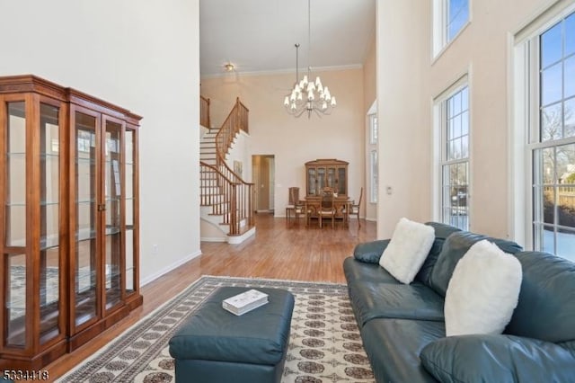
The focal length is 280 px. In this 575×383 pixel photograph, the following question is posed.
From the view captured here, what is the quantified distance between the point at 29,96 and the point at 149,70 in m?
1.95

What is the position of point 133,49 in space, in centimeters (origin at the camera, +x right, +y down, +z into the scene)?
(-172, -158, 317)

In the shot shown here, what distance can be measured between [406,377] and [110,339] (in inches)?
83.9

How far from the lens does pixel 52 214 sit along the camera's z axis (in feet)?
6.59

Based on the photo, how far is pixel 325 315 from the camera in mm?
2564

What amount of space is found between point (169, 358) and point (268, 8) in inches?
267

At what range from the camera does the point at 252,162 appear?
10781 mm

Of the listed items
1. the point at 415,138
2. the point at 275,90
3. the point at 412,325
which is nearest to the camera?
the point at 412,325

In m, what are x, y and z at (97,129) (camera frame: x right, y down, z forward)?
(-1.50, -0.49, 2.25)

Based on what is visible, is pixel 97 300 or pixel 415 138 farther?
pixel 415 138

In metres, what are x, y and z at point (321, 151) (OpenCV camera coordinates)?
(1.16, -1.38, 9.80)

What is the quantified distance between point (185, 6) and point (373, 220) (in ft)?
23.8

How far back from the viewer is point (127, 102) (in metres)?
3.09

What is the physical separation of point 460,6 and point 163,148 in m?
4.00

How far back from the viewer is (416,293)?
6.59 ft

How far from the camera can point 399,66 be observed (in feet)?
14.1

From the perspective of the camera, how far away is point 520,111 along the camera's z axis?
2244 mm

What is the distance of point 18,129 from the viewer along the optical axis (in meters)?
1.85

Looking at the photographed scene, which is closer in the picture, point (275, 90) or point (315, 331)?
point (315, 331)

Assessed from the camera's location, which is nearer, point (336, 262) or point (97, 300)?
point (97, 300)

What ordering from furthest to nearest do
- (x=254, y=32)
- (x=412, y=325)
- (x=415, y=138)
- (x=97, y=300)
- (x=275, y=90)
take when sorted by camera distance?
(x=275, y=90)
(x=254, y=32)
(x=415, y=138)
(x=97, y=300)
(x=412, y=325)

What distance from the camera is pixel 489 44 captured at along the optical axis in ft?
8.52

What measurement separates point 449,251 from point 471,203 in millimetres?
1226
